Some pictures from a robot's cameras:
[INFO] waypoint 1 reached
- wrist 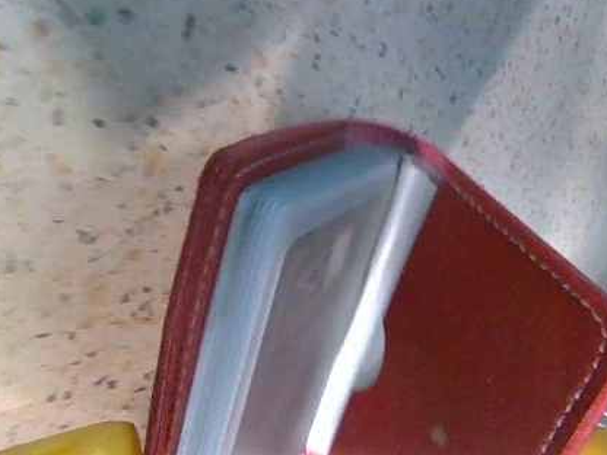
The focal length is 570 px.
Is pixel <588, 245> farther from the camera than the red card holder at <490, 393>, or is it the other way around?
pixel <588, 245>
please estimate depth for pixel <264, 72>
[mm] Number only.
119
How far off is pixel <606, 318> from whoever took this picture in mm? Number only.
77
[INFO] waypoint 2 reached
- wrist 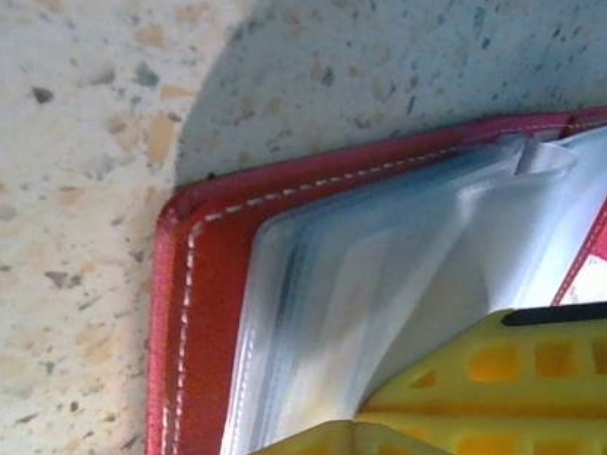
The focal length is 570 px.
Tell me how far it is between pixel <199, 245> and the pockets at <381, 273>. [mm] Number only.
35
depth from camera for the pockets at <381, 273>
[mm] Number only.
93
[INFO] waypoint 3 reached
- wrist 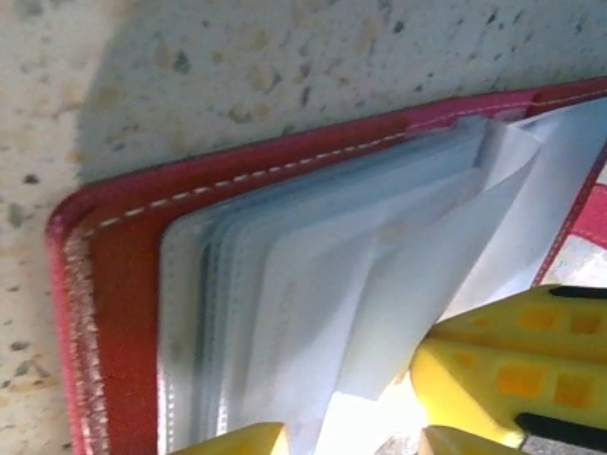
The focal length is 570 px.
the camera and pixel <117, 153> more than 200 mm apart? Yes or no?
No.
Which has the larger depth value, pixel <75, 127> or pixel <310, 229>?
pixel <310, 229>
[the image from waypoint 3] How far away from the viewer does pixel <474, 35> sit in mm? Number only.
101
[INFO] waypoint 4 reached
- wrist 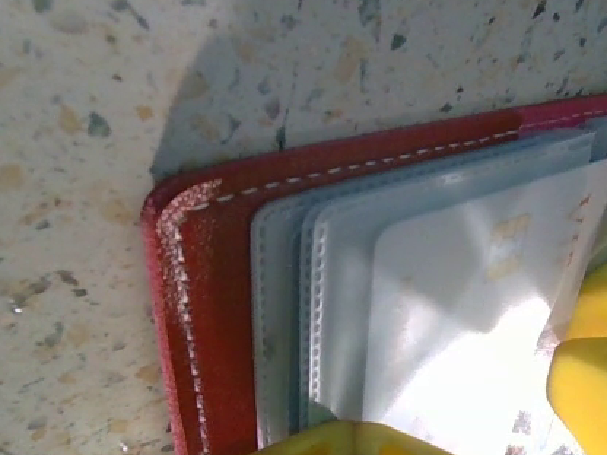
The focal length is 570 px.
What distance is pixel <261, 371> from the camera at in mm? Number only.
79
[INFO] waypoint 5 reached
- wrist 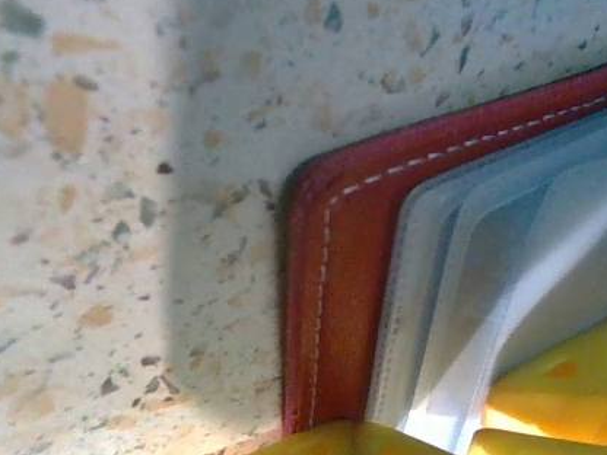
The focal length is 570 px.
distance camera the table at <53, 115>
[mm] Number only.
42
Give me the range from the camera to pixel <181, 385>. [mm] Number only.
67
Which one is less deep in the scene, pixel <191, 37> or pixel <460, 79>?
pixel <191, 37>
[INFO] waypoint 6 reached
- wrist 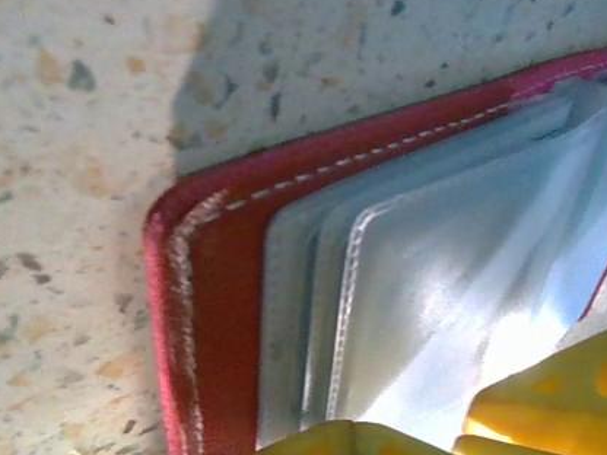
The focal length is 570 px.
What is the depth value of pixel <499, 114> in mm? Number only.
89
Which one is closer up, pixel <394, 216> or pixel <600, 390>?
pixel <394, 216>
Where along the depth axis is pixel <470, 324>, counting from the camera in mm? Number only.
116
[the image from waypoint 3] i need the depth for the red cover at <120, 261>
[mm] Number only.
69
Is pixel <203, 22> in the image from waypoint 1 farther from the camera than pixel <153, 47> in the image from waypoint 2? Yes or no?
Yes.
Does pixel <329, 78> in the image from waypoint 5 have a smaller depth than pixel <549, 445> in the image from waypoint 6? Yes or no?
Yes.
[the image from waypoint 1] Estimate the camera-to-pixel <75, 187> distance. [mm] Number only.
100
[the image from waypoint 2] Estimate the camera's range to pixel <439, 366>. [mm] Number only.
114
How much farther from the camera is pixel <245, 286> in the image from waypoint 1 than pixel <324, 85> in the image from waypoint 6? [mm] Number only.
24
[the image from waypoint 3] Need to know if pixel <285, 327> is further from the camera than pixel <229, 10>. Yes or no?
Yes.
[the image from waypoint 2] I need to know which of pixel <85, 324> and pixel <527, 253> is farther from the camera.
pixel <527, 253>
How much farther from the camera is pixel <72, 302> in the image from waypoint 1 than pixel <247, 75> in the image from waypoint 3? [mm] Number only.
36
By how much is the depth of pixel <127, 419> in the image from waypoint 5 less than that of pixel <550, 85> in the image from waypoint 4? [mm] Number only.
26
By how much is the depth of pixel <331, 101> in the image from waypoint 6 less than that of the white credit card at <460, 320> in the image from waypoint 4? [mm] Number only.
28
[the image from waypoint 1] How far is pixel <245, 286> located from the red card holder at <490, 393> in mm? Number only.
46
